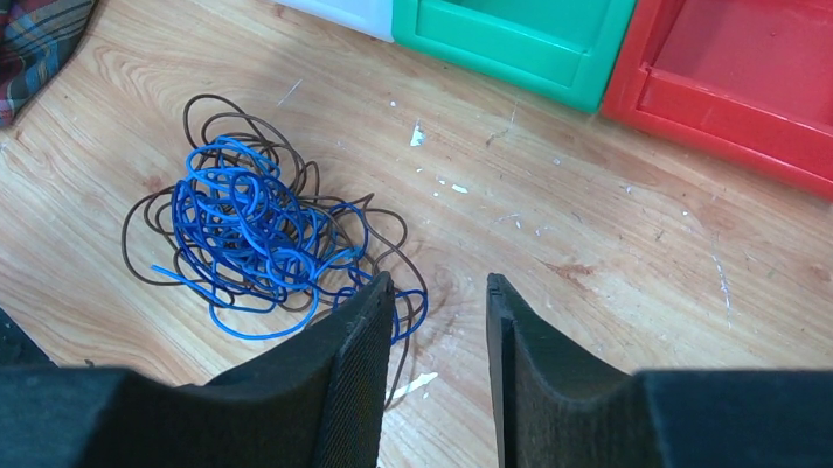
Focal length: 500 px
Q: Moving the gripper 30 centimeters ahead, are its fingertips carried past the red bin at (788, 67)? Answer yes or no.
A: Yes.
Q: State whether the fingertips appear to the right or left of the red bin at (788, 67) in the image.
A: Left.
